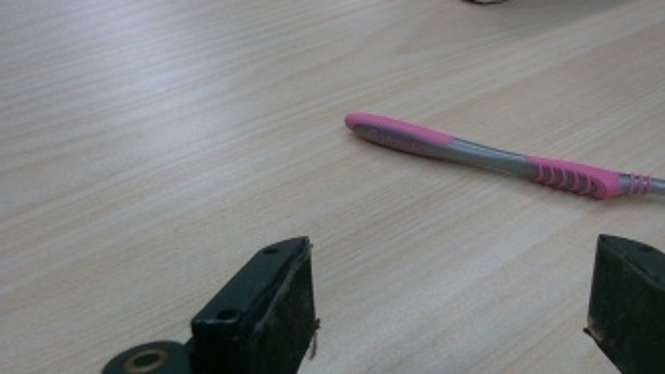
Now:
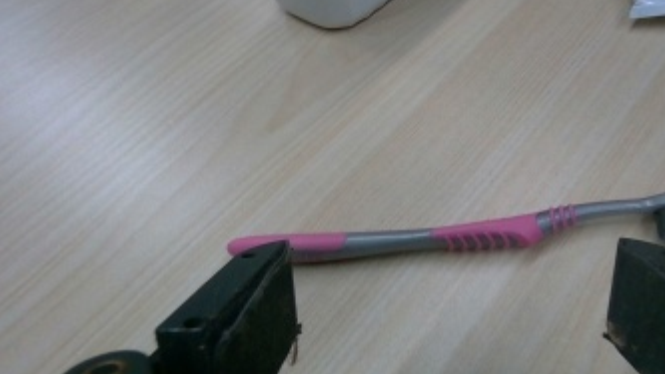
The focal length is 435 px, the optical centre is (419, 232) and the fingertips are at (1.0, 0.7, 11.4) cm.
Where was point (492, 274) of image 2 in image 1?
[562, 212]
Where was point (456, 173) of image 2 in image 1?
[554, 130]
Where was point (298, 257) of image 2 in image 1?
[405, 144]
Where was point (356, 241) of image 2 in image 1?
[460, 145]
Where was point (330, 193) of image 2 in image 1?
[440, 111]
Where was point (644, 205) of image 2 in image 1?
out of view
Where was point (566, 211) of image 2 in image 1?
[644, 180]
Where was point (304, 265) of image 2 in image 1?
[406, 154]
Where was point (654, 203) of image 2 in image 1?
out of view
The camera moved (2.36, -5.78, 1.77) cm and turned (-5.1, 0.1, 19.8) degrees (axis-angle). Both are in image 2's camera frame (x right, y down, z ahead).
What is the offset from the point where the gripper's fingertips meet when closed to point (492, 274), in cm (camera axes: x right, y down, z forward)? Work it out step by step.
Same point in image 1: (562, 212)
Lens distortion: small
Corrected for the turn = (562, 212) rotated by (5.1, -0.1, -19.8) degrees = (541, 126)
Disparity in y = 126 - 274 = -148 px
Pixels from centre = 126 - 232 = -106 px
Depth = (focal length * move down - pixels from centre * move ahead) / disparity = (435 * (-5.78) - (-106) * 1.77) / (-148) = (-2514.3 - (-187.62)) / (-148) = -2326.68 / (-148) = 15.7 cm
Right of the camera = (x - centre x) * depth / focal length = (492 - 419) * 15.7 / 435 = 2.6 cm
Down from the camera = (y - centre y) * depth / focal length = (274 - 232) * 15.7 / 435 = 1.5 cm
Offset = (right, down, depth) - fingertips = (2.6, 1.5, 15.7) - (1.0, 0.7, 11.4) = (1.6, 0.8, 4.3) cm
Between the fingers? no
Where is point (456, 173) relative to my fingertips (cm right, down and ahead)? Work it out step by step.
Same point in image 1: (554, 130)
Lens distortion: small
Corrected for the turn = (554, 130) rotated by (5.1, -0.1, -19.8) degrees = (507, 48)
Disparity in y = 48 - 173 = -125 px
Pixels from centre = 48 - 232 = -184 px
Depth = (focal length * move down - pixels from centre * move ahead) / disparity = (435 * (-5.78) - (-184) * 1.77) / (-125) = (-2514.3 - (-325.68)) / (-125) = -2188.62 / (-125) = 17.5 cm
Right of the camera = (x - centre x) * depth / focal length = (456 - 419) * 17.5 / 435 = 1.5 cm
Down from the camera = (y - centre y) * depth / focal length = (173 - 232) * 17.5 / 435 = -2.4 cm
Offset = (right, down, depth) - fingertips = (1.5, -2.4, 17.5) - (1.0, 0.7, 11.4) = (0.5, -3.1, 6.1) cm
Between the fingers? no
